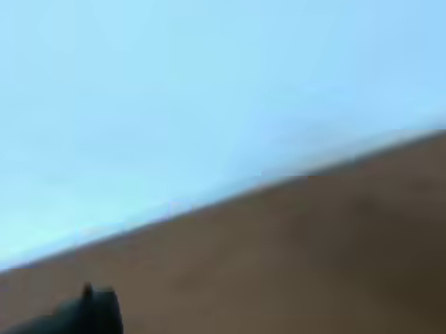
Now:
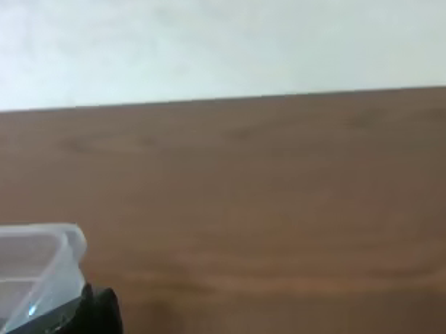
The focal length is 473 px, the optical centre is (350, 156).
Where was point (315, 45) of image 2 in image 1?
[228, 162]
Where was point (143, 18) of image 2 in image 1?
[31, 193]
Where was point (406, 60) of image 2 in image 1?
[319, 147]
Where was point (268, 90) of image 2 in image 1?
[190, 209]
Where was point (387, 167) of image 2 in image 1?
[339, 296]
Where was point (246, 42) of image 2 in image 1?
[155, 180]
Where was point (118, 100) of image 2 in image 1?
[31, 262]
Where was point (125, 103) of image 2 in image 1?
[40, 262]
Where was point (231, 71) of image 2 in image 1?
[147, 206]
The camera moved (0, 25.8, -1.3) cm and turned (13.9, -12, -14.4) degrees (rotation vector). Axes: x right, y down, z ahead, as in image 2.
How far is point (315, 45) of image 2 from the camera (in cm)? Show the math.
Same point in image 1: (228, 162)
Lens distortion: small
With the camera's turn undone = (228, 162) rotated by (-13.9, 12, 14.4) degrees = (315, 258)
Parallax in y = 258 - 45 = 213 px
Pixels from centre = 258 - 156 = 102 px
Depth = (focal length * move down - pixels from centre * move ahead) / parallax = (473 * 25.8 - 102 * (-1.3)) / 213 = (12203.4 - (-132.6)) / 213 = 12336 / 213 = 57.9 cm
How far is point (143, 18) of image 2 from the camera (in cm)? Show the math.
Same point in image 1: (31, 193)
Lens distortion: small
With the camera's turn undone = (31, 193) rotated by (-13.9, 12, 14.4) degrees = (139, 237)
Parallax in y = 237 - 18 = 219 px
Pixels from centre = 237 - 156 = 81 px
Depth = (focal length * move down - pixels from centre * move ahead) / parallax = (473 * 25.8 - 81 * (-1.3)) / 219 = (12203.4 - (-105.3)) / 219 = 12308.7 / 219 = 56.2 cm
